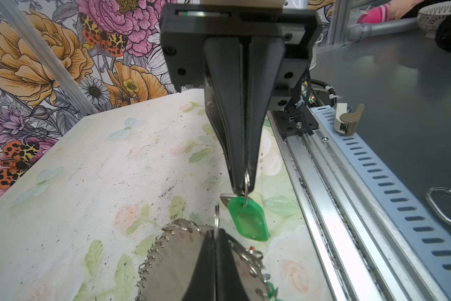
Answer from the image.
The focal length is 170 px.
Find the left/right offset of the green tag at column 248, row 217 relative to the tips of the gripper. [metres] Right by 0.020 m
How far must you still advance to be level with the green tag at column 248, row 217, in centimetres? 1.1 cm
